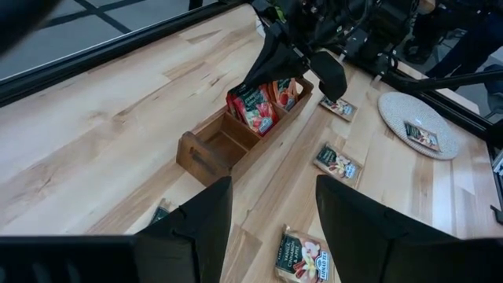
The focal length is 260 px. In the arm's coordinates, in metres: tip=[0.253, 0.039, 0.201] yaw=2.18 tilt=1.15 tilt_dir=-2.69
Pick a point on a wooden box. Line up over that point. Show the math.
Wooden box: at (217, 137)
Going straight down, the gripper lands: below the picture
Gap right in the picture ≈ -0.003 m
Gap up in the picture ≈ 0.203 m
Picture right, in the arm's axes = (cos(yaw), sin(yaw)) = (cos(2.18), sin(2.18)) = (-0.572, 0.820)
Picture up, in the arm's axes = (-sin(yaw), cos(yaw)) = (-0.820, -0.572)
Move = gap right × picture right + gap up × picture up = -0.003 × (-0.572, 0.820) + 0.203 × (-0.820, -0.572) = (-0.165, -0.119) m
New position = tip + move = (0.253, 0.039) + (-0.165, -0.119) = (0.088, -0.080) m
Distance to move = √((-0.165)² + (-0.119)²) = 0.203 m
Lined up before moving (within 0.02 m)? 0.203 ≥ 0.02, so no
